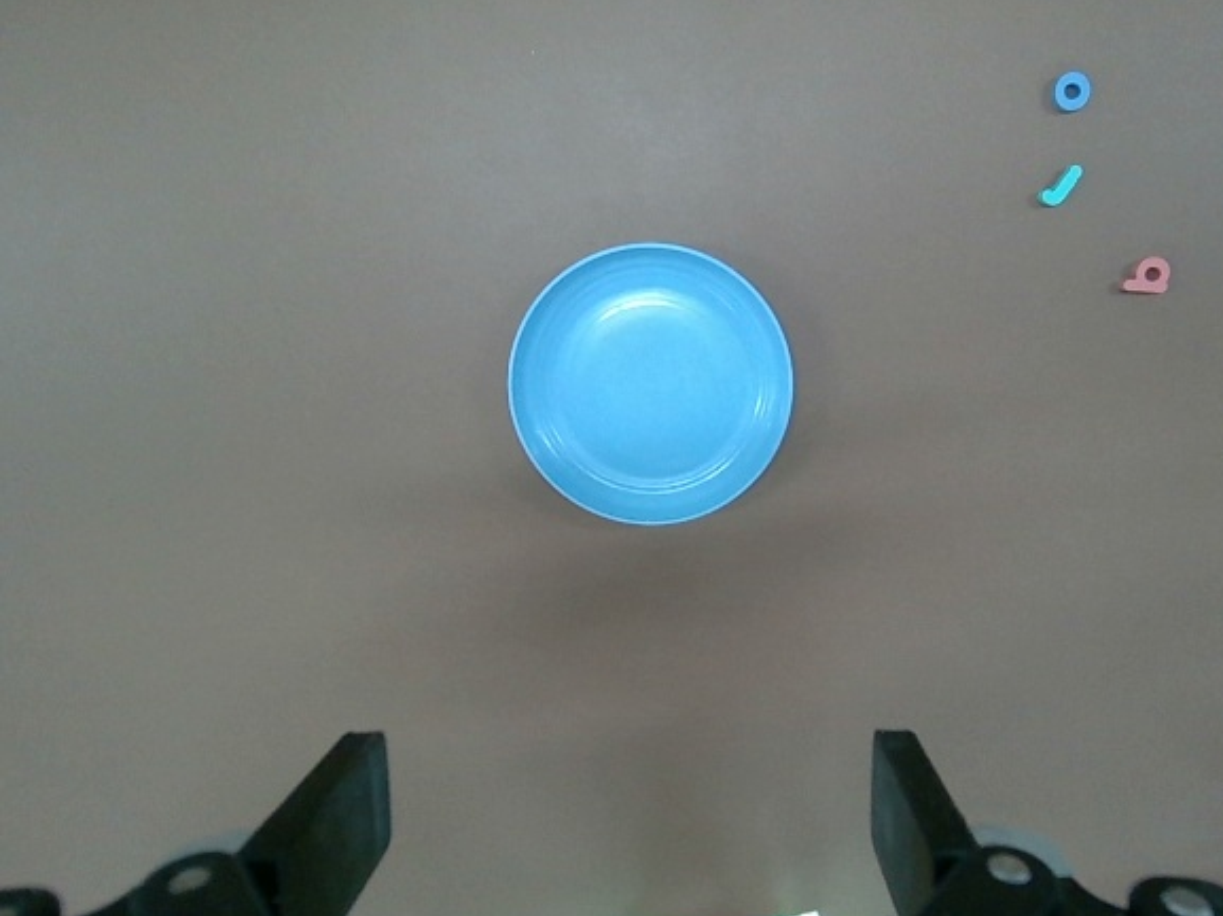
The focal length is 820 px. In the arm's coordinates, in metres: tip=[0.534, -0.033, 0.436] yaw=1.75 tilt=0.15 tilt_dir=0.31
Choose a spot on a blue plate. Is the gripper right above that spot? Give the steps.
Blue plate: pixel (651, 359)
Going straight down, the gripper lands at: (658, 384)
Gap right in the image: about -0.004 m
Gap up in the image: about 0.018 m
Image right, in the arm's axes = (cos(yaw), sin(yaw)) = (cos(1.75), sin(1.75)) = (-0.178, 0.984)
Image up, in the arm's axes = (-sin(yaw), cos(yaw)) = (-0.984, -0.178)
Move = gap right * image right + gap up * image up = -0.004 * (-0.178, 0.984) + 0.018 * (-0.984, -0.178) = (-0.017, -0.007) m
Goal = tip + move = (0.534, -0.033) + (-0.017, -0.007) = (0.517, -0.040) m
Length of the move = sqrt((-0.017)^2 + (-0.007)^2) = 0.018 m
Lined up (within 0.02 m)? 0.018 < 0.02, so yes
